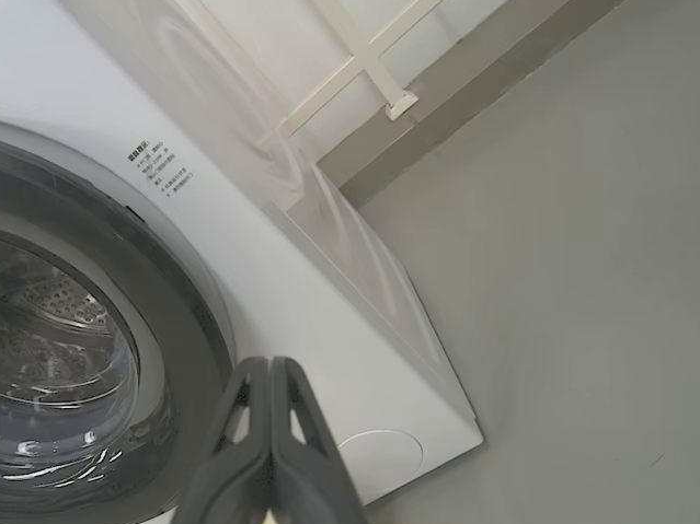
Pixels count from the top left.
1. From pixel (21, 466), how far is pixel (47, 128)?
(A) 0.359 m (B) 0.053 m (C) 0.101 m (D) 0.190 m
A
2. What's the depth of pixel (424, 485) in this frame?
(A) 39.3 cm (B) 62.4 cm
B
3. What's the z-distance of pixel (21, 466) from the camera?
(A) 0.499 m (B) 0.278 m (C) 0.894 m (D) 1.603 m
A
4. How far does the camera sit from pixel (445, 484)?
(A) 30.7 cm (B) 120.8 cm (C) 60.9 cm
C
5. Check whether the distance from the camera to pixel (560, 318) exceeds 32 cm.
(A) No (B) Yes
B
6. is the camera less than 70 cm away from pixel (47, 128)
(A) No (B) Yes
B
